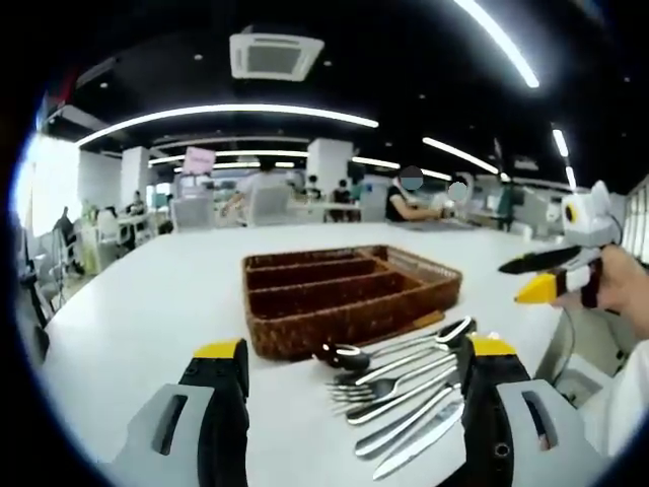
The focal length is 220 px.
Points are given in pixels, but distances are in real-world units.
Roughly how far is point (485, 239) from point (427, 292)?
958 millimetres

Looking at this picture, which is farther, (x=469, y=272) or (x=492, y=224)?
(x=492, y=224)

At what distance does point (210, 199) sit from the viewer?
168.2cm

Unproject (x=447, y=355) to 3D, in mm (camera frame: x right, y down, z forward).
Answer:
(121, 126, 213)

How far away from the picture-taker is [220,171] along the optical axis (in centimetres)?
399.2

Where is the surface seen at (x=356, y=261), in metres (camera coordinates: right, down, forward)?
(0.022, 0.024, 0.431)

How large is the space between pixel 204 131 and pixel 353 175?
134.85 inches

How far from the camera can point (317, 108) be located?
297.3 cm

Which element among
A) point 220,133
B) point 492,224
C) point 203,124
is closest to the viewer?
point 492,224

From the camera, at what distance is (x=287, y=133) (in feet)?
12.530

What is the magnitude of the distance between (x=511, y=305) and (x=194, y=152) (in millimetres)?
3223

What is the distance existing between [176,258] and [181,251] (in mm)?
92

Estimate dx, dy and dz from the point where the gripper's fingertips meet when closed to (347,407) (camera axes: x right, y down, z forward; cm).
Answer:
(0.4, 8.7, 2.7)

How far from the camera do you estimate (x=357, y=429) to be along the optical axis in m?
0.127

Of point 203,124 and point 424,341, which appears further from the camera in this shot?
point 203,124

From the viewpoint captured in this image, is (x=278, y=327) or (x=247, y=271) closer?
(x=278, y=327)

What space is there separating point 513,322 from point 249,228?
1.103 m

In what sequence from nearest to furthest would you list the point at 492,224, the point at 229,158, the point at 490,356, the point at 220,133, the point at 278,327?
the point at 490,356 → the point at 278,327 → the point at 492,224 → the point at 220,133 → the point at 229,158

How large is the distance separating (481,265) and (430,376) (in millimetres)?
497

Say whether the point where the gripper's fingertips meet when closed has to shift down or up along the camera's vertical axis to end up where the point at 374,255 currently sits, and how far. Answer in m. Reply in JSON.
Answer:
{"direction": "up", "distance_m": 0.036}

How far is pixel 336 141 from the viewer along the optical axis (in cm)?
391.4

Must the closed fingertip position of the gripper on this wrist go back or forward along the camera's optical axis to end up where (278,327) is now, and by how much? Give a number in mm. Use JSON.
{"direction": "forward", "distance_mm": 79}

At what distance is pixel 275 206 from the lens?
189.9 cm

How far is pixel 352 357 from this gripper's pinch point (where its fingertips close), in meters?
0.095

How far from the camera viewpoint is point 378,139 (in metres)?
4.124

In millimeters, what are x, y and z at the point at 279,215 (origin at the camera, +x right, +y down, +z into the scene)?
(-626, -318, 1949)

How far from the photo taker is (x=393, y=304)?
269 millimetres
